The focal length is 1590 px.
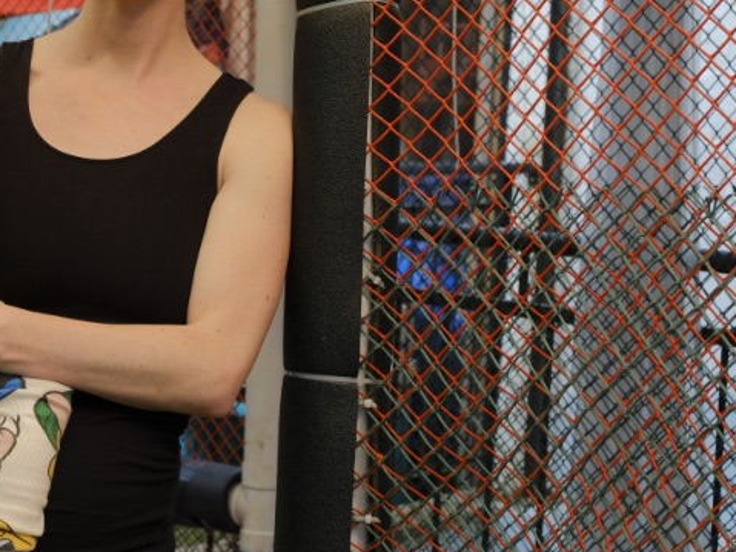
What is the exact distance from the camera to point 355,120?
2056mm

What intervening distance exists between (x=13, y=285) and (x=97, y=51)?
310 mm

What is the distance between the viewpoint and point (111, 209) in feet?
6.16

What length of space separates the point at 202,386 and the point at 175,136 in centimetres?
31

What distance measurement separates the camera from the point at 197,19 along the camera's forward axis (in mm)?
5582

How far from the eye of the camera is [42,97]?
1.97 m

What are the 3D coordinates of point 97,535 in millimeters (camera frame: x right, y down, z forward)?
(-322, 309, 1887)

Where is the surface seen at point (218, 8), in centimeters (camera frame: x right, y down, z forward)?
(-52, -94, 556)

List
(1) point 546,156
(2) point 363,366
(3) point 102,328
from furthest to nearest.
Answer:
(1) point 546,156 > (2) point 363,366 > (3) point 102,328

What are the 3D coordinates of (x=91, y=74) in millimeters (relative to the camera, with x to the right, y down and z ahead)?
(-345, -251, 1960)

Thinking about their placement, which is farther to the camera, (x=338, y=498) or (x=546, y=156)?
(x=546, y=156)

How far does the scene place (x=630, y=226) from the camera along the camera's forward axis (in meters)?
4.77

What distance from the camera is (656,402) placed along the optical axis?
4.34 meters

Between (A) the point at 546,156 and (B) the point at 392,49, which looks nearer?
(B) the point at 392,49

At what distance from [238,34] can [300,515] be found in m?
3.48

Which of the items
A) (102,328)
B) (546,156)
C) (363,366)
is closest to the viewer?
(102,328)

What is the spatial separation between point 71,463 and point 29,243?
0.27m

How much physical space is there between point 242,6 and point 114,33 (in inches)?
138

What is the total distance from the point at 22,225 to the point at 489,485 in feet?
2.81

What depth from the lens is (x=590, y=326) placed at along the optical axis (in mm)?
4360

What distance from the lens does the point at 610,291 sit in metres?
4.48

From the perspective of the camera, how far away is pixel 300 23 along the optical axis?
83.2 inches

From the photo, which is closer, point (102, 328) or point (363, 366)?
point (102, 328)
